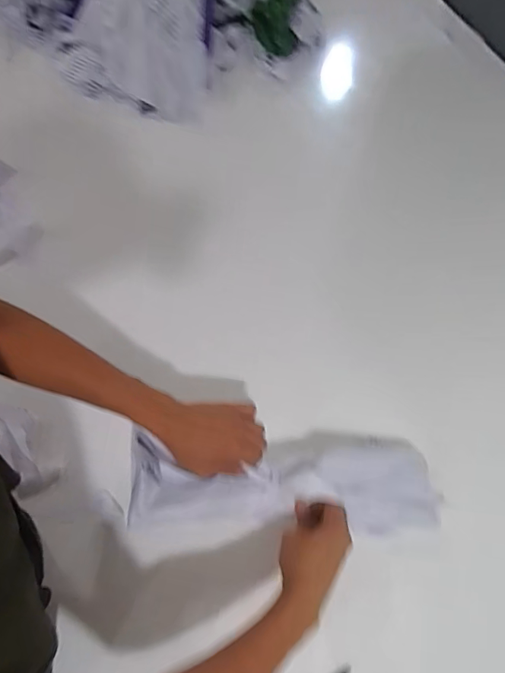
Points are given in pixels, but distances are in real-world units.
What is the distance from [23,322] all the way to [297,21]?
3.145 feet

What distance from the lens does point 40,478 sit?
577 mm

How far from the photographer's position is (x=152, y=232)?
1048 millimetres

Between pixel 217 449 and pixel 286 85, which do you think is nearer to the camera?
pixel 217 449

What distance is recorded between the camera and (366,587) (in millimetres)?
569

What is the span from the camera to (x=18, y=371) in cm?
45.8

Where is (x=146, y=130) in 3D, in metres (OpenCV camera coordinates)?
(-0.212, -0.395, 0.954)

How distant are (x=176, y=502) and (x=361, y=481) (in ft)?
0.791

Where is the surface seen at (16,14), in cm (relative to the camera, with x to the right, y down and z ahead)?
(-49.1, -65.2, 101.1)

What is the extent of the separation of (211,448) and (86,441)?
9.51 inches

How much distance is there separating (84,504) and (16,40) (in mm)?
974

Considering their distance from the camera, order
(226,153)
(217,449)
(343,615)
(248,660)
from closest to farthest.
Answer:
(248,660)
(217,449)
(343,615)
(226,153)

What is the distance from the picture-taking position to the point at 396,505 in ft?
1.949

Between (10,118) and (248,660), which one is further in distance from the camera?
(10,118)

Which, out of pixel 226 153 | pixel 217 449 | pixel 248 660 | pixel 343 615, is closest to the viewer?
pixel 248 660

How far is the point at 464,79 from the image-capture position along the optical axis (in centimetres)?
110.2

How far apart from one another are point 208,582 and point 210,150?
76.5 cm

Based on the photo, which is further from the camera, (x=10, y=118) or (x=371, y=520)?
(x=10, y=118)

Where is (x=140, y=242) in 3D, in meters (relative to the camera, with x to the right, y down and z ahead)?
(-0.256, -0.203, 1.062)

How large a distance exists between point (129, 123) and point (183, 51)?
169 mm

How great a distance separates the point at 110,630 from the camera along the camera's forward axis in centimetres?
51.9

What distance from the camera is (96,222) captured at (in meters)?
1.050

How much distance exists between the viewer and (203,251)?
41.32 inches
